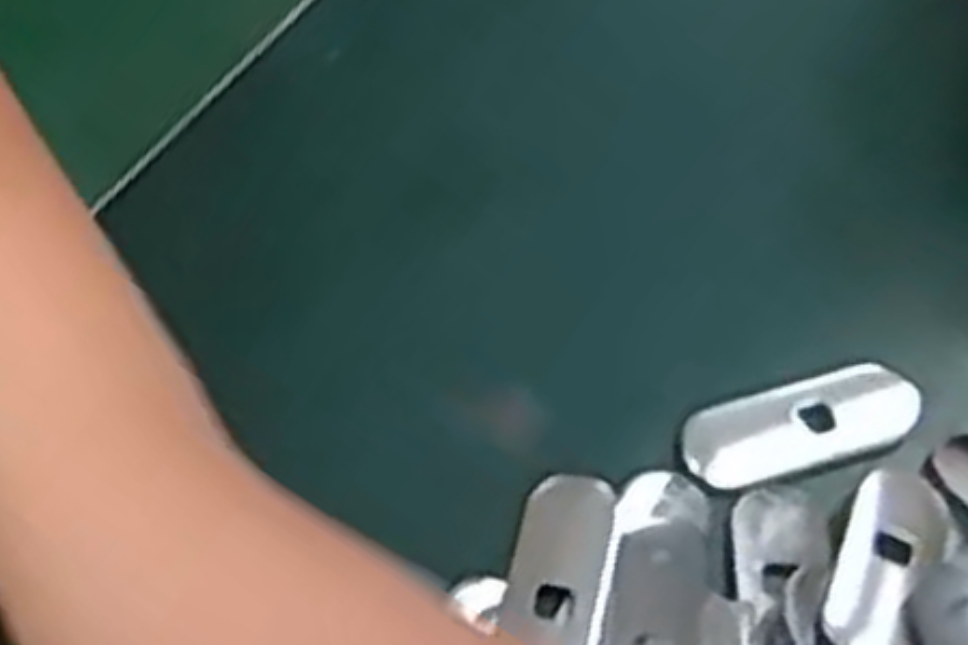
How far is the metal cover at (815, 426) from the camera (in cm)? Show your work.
Edges: (682, 460), (920, 392)
Actual span ≈ 5.2 cm
Span in the image = √((920 - 682)² + (460 - 392)²) = 248 px
Focal length ≈ 1640 px
Depth = focal length · actual span / span in the image = 1640 · 5.2 / 248 = 34.4 cm
